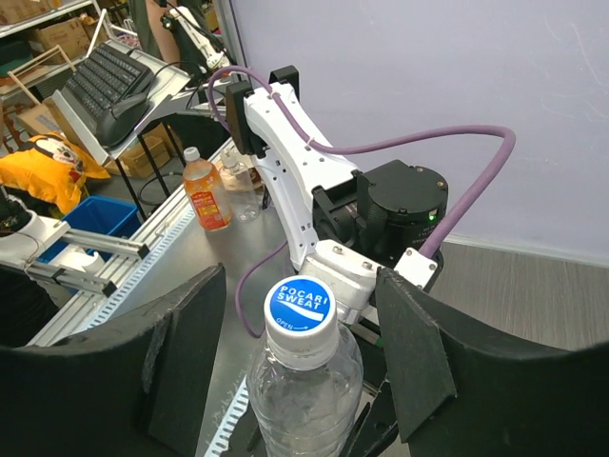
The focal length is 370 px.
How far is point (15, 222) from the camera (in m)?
0.89
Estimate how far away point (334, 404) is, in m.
0.17
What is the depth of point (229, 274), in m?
0.80
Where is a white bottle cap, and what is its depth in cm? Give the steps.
Position in the image: (301, 319)
Opposite edges: (296, 276), (307, 369)
Apparent size = sqrt((307 - 296)^2 + (369 - 276)^2) = 94 px
Real size ≈ 3.9 cm
Distance = focal length * real size / apparent size = 370 * 3.9 / 94 = 15.4 cm
